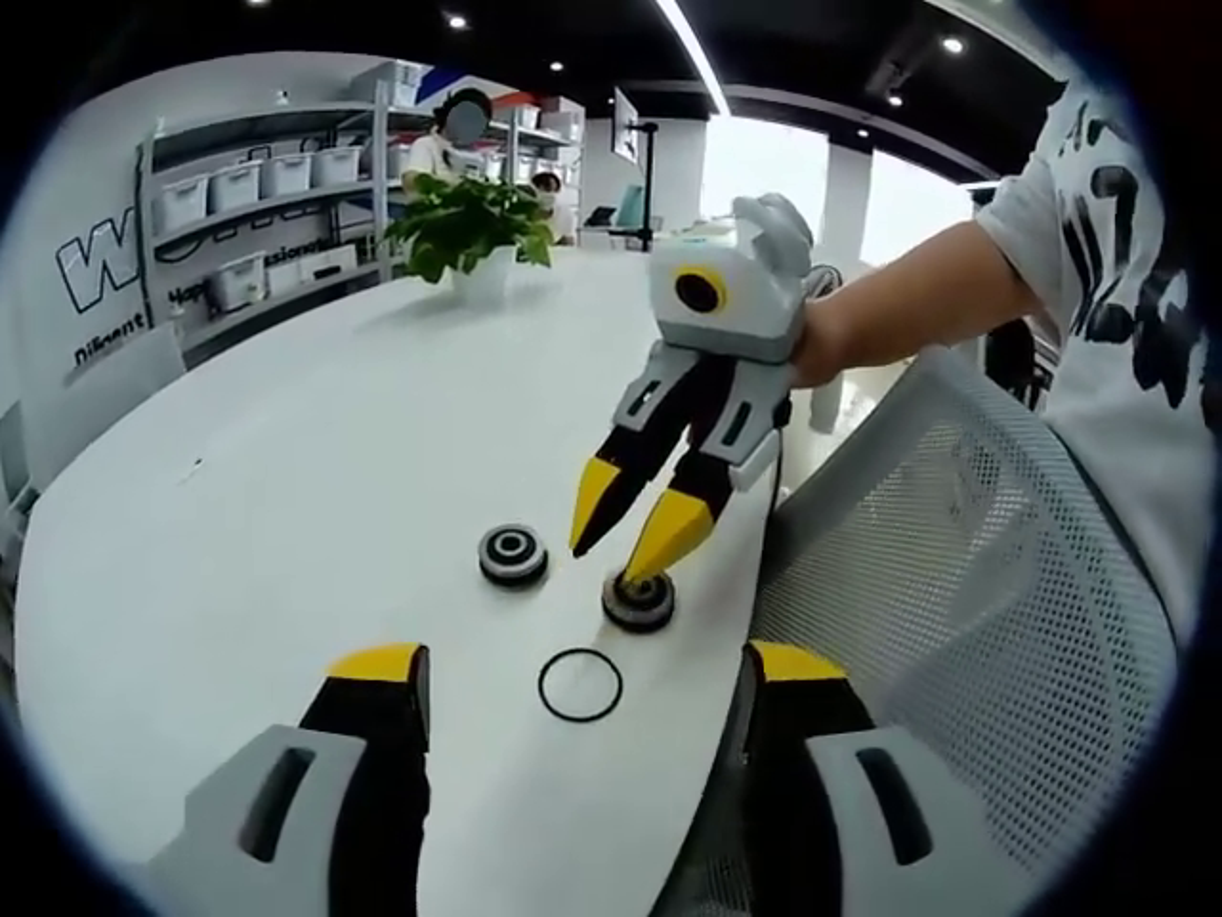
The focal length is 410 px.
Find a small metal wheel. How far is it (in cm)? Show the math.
Pixel: (510, 549)
Edges: (480, 555), (547, 555)
Span in pixels = 547 − 480 = 67 px
Actual span ≈ 4.1 cm
Distance = focal length × actual span ÷ span in pixels = 410 × 4.1 ÷ 67 = 25.1 cm
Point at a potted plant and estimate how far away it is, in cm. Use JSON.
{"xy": [468, 228], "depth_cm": 65.9}
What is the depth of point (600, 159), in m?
4.397
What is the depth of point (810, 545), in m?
0.267
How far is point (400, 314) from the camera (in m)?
0.754
